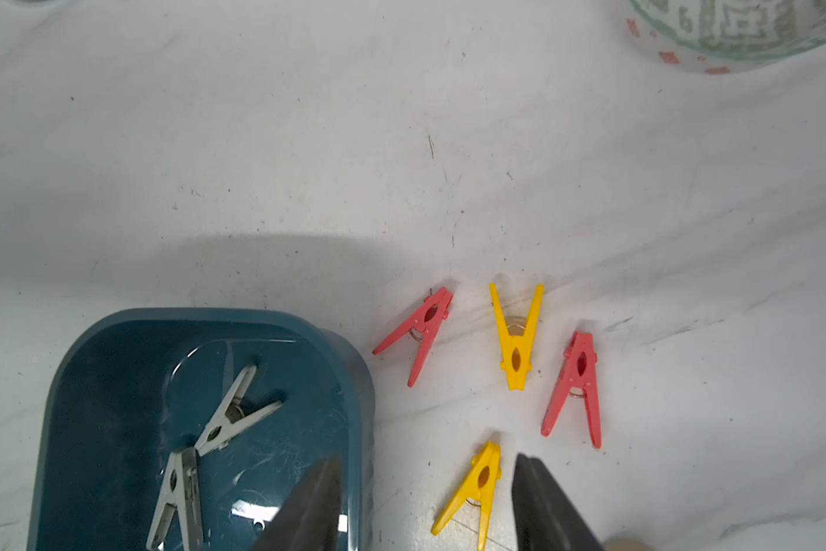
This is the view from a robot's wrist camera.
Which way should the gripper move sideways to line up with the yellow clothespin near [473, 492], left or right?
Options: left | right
right

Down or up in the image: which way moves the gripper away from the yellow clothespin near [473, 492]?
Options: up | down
up

